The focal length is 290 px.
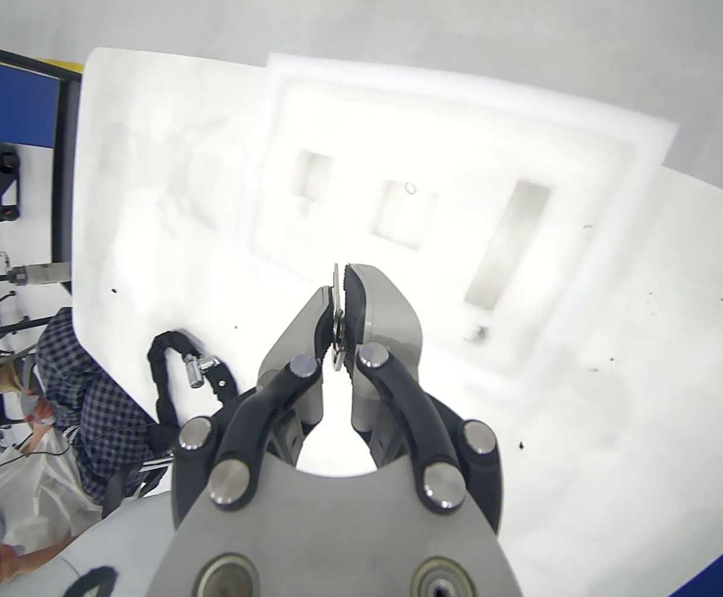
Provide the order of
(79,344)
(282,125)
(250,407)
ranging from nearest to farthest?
1. (250,407)
2. (282,125)
3. (79,344)

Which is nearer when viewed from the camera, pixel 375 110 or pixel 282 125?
pixel 375 110

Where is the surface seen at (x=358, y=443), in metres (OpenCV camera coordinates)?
(-0.006, 0.171, 0.341)

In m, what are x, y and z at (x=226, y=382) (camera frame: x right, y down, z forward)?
(-0.190, 0.118, 0.391)

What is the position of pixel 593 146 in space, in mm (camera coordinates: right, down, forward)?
(145, -95, 170)

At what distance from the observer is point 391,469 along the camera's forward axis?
6.3 centimetres

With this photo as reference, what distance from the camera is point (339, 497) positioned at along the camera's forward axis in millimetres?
58

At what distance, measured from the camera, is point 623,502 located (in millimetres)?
239

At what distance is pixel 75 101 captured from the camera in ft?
2.700

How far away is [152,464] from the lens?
2.570ft

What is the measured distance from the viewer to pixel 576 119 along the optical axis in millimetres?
170

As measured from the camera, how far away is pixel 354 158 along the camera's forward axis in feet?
0.782

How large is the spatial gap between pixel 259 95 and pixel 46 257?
2.895m

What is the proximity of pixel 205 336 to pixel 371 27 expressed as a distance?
2.999ft

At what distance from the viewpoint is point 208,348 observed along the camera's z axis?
16.20 inches

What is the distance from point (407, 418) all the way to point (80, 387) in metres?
0.964

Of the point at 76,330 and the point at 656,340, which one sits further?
the point at 76,330

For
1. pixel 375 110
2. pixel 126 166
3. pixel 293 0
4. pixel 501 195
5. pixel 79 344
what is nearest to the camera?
pixel 501 195

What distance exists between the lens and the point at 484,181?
8.01 inches

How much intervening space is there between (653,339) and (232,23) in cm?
142.2

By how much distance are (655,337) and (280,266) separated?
12.50 inches

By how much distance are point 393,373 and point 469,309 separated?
167 mm

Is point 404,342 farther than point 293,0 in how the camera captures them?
No
